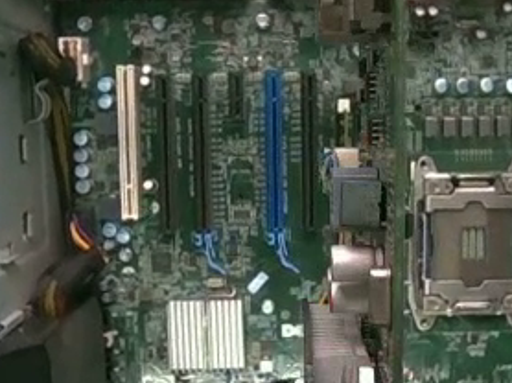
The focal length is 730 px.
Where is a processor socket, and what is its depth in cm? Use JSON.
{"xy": [474, 251], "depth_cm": 42.6}
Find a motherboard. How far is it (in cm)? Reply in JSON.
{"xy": [236, 127], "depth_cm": 41.6}
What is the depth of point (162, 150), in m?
0.414
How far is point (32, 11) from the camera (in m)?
0.369
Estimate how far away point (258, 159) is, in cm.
41.8
